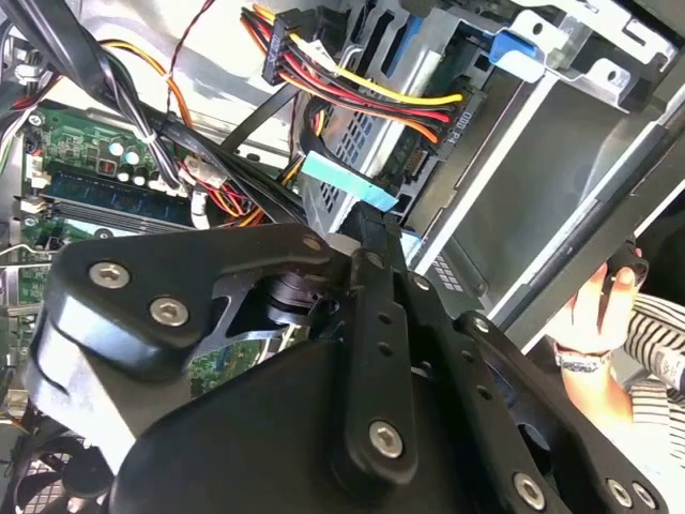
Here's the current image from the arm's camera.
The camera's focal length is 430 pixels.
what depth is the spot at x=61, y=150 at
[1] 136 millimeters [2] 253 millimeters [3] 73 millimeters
2
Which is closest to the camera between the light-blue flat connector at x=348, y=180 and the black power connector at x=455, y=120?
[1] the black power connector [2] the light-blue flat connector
1
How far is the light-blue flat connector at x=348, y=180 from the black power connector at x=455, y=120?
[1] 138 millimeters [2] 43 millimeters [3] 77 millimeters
2
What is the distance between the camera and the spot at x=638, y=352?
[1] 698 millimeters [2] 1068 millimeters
1
